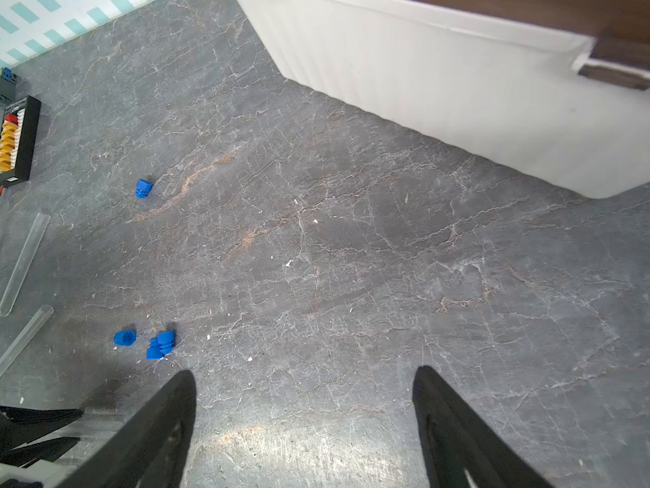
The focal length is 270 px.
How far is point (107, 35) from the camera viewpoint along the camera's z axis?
16.59 inches

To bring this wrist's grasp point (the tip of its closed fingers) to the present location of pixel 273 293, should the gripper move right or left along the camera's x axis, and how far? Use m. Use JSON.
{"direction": "left", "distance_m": 0.044}

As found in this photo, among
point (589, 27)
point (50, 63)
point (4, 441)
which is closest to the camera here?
point (589, 27)

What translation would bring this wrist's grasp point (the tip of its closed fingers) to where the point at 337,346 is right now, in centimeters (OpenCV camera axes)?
(1.8, 3.7, 15.2)

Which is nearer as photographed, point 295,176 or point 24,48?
point 295,176

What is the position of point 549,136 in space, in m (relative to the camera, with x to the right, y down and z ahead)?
(0.134, -0.061, 0.176)

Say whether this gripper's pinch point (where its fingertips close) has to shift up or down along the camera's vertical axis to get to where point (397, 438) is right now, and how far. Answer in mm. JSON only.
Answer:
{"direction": "down", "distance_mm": 95}

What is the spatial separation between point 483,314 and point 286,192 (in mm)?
203

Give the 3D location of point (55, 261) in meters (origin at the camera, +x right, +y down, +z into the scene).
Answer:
(-0.391, 0.024, 0.362)

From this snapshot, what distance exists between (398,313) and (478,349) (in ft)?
0.202

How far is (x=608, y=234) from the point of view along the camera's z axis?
0.217 meters

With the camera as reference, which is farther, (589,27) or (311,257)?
(311,257)

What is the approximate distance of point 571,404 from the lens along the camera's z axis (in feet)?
0.675

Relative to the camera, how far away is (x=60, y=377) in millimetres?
323

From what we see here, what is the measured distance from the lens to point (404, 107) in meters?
0.227

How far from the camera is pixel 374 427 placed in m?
0.231

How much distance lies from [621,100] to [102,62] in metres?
0.617

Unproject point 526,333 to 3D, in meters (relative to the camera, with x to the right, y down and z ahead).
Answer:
(0.148, 0.062, 0.218)

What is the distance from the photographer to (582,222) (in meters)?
0.221

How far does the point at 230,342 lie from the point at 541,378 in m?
0.259

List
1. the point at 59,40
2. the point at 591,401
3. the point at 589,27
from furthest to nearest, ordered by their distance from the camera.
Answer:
the point at 59,40 → the point at 591,401 → the point at 589,27

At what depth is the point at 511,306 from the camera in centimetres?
22.3

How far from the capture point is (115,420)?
292 millimetres

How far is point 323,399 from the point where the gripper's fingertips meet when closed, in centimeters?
16.7

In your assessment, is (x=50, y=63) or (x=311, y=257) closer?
(x=311, y=257)

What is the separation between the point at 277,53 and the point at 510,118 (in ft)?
0.684

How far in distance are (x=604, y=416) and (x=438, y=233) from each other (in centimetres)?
15.0
